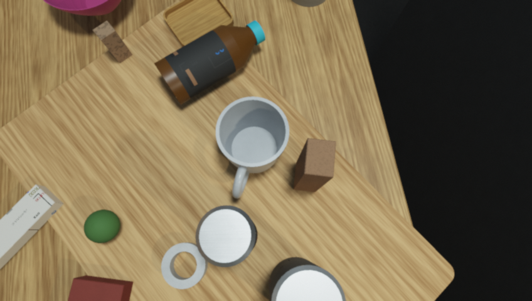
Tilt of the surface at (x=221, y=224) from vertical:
90°
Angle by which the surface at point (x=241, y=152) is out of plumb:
90°
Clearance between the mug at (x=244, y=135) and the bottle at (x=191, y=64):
2.4 inches
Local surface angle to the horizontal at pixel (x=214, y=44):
5°
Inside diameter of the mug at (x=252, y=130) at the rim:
2.9 inches
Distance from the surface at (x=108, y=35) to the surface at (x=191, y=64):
4.6 inches
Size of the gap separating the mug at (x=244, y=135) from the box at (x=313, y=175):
0.7 inches
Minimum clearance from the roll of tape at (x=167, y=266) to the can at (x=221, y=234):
0.7 inches
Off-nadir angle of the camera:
15°
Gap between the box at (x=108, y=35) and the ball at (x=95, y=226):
8.3 inches
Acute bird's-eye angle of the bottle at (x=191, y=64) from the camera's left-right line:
34°
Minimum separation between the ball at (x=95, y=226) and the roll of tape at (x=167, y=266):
2.5 inches
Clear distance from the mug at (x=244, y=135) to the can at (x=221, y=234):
0.6 inches
